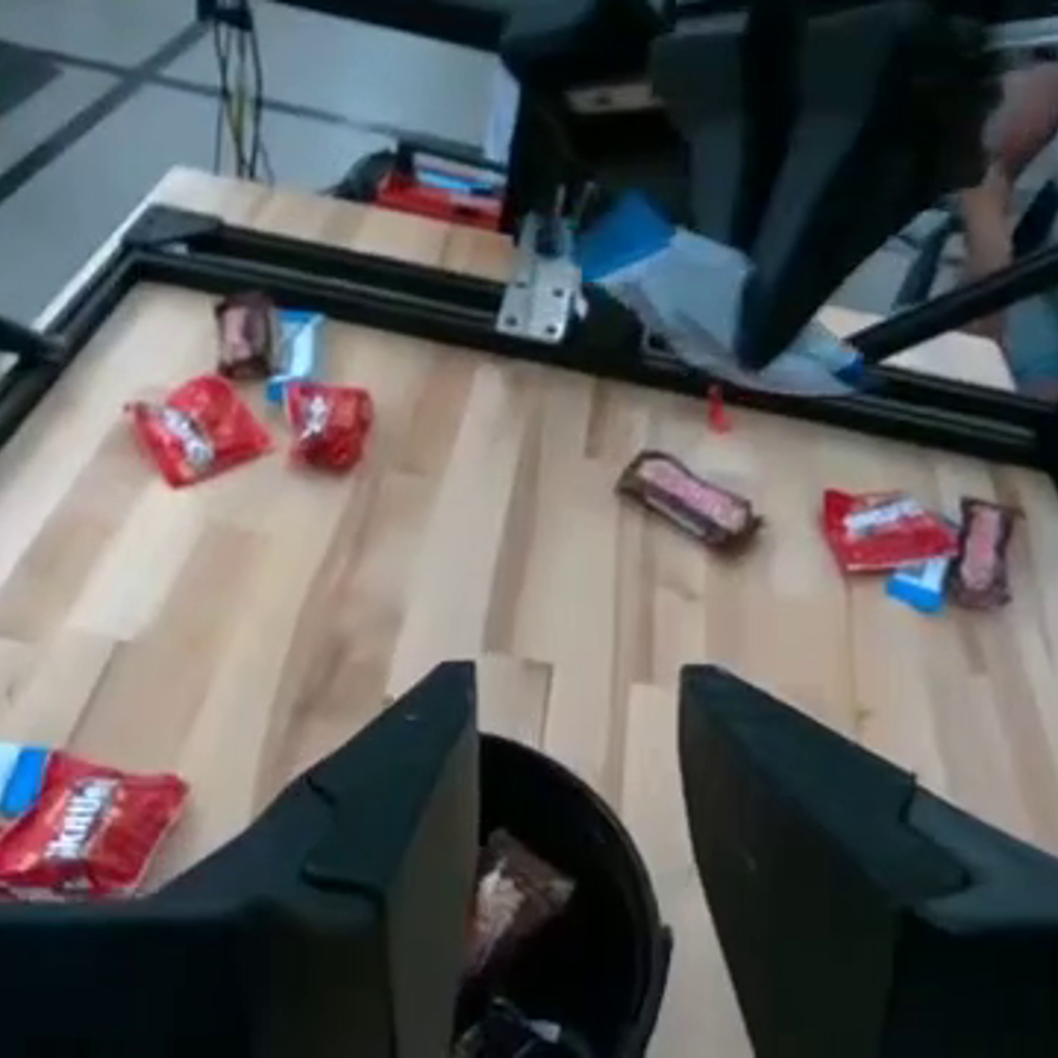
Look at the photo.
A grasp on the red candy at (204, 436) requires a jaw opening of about 0.071 meters.
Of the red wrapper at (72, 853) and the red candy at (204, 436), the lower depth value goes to the red wrapper.
